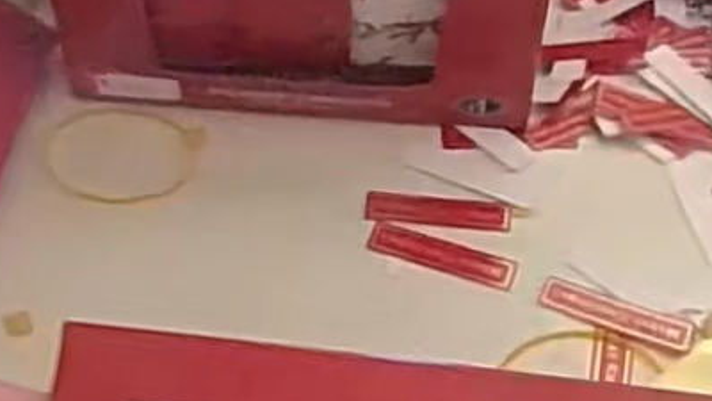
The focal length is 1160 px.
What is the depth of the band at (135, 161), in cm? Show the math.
Edges: (46, 147), (197, 162)
Actual span ≈ 6.3 cm
Apparent span = √((197 − 46)² + (162 − 147)²) = 152 px
Distance from the camera = focal length × actual span / apparent span = 1160 × 6.3 / 152 = 48.1 cm
